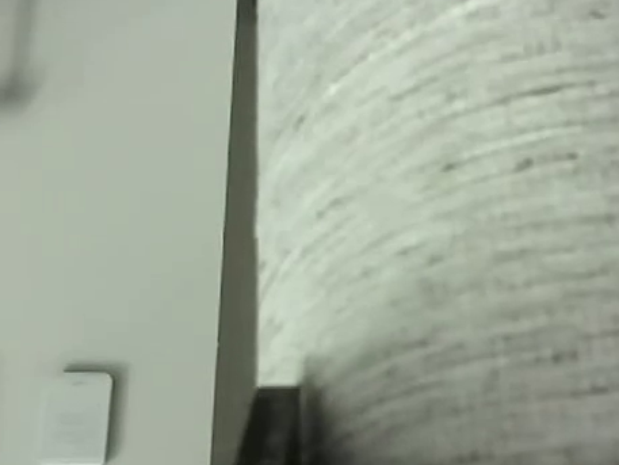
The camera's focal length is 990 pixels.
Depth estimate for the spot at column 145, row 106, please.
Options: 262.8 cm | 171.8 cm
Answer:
171.8 cm
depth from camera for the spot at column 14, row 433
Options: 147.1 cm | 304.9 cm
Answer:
147.1 cm
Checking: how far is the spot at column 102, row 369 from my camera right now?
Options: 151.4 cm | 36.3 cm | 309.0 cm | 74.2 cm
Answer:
151.4 cm
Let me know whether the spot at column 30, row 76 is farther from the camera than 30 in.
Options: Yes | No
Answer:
Yes
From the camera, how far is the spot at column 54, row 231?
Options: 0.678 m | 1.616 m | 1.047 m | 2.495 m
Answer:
1.616 m
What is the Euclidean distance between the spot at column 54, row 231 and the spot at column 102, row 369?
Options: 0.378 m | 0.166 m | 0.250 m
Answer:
0.250 m
